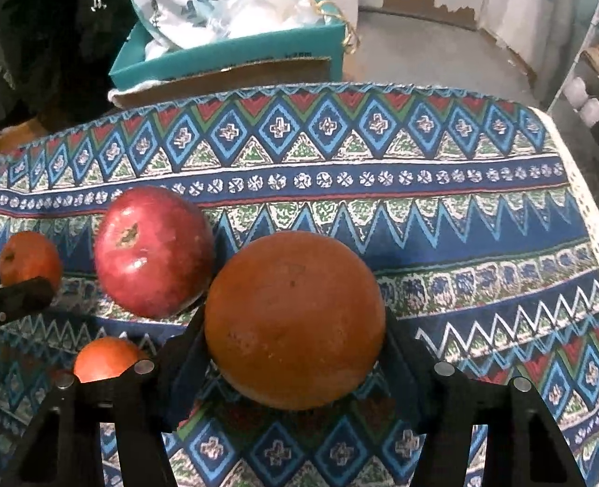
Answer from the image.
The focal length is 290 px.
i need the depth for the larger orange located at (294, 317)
roughly 8.2 cm

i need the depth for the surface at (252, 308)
roughly 8.5 cm

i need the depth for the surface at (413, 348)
roughly 8.3 cm

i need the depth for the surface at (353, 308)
roughly 8.7 cm

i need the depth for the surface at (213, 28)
roughly 33.9 cm

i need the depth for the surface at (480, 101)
roughly 18.7 cm

